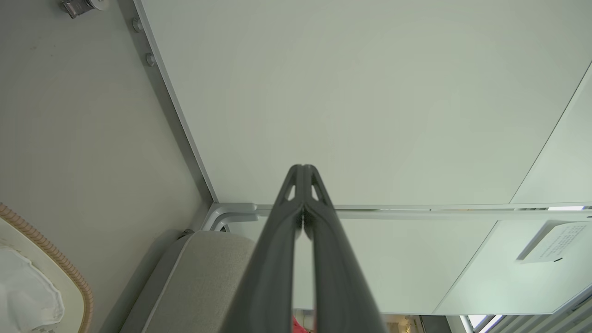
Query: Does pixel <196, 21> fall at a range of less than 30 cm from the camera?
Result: no
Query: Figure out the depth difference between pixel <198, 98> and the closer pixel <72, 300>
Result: 34.5 cm
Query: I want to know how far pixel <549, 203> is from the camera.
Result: 77.7 cm
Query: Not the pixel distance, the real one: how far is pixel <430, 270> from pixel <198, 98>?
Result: 128.4 cm
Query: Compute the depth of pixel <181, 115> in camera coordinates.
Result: 71.1 cm
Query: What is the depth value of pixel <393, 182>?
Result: 79.7 cm
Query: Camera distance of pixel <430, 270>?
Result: 110.3 cm
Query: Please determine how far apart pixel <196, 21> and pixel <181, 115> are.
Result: 28.6 cm
